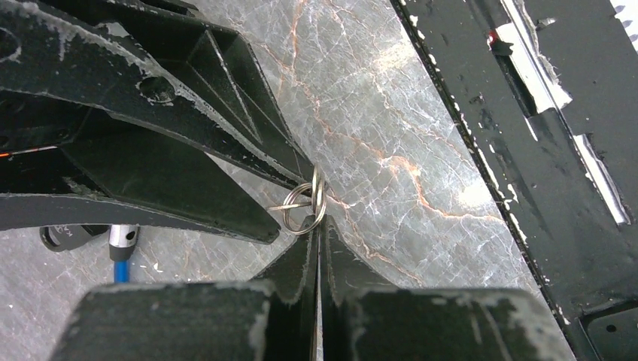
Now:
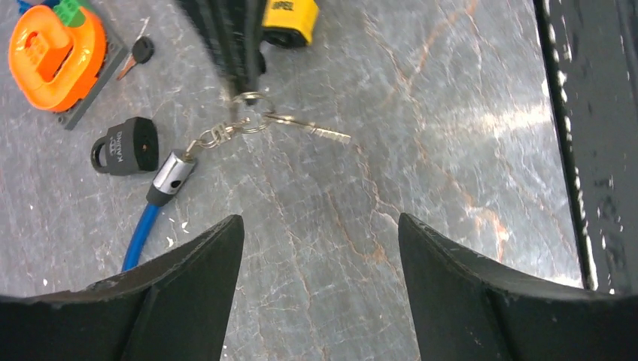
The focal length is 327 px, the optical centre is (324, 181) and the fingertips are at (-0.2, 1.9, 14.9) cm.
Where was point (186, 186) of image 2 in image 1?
[142, 233]
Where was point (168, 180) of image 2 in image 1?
[122, 234]
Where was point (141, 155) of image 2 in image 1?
[86, 224]
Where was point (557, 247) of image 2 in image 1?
[459, 166]
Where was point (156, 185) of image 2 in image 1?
[113, 243]
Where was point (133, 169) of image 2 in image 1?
[86, 237]
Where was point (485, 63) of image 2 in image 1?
[348, 28]
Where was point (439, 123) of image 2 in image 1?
[330, 96]
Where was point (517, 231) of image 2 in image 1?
[425, 165]
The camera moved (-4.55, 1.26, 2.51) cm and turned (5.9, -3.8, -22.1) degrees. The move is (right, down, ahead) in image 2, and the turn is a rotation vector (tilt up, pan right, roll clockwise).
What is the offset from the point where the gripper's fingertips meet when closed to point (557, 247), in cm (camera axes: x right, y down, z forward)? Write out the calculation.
Same point in image 1: (459, 166)
Lens distortion: small
With the camera's turn undone = (459, 166) rotated by (-5.9, 3.8, 22.1) degrees = (475, 257)
Disparity in x = 475 - 557 = -82 px
Pixels from centre = 475 - 324 = 151 px
Depth = (focal length × move right - pixels from centre × move ahead) / disparity = (327 × (-4.55) - 151 × 2.51) / (-82) = (-1487.85 - 379.01) / (-82) = -1866.86 / (-82) = 22.8 cm
Right of the camera ≈ 16.5 cm
Down from the camera ≈ 4.6 cm
Offset = (right, down, depth) - fingertips = (16.5, 4.6, 22.8) - (-0.2, 1.9, 14.9) = (16.7, 2.7, 7.9) cm
Would closing now pinch that exact spot? no
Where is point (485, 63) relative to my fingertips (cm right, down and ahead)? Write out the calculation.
Same point in image 1: (348, 28)
Lens distortion: small
With the camera's turn undone = (348, 28) rotated by (-5.9, 3.8, 22.1) degrees = (416, 88)
Disparity in x = 416 - 485 = -69 px
Pixels from centre = 416 - 324 = 92 px
Depth = (focal length × move right - pixels from centre × move ahead) / disparity = (327 × (-4.55) - 92 × 2.51) / (-69) = (-1487.85 - 230.92) / (-69) = -1718.77 / (-69) = 24.9 cm
Right of the camera ≈ 12.4 cm
Down from the camera ≈ -9.1 cm
Offset = (right, down, depth) - fingertips = (12.4, -9.1, 24.9) - (-0.2, 1.9, 14.9) = (12.6, -11.0, 10.0) cm
Would closing now pinch that exact spot? no
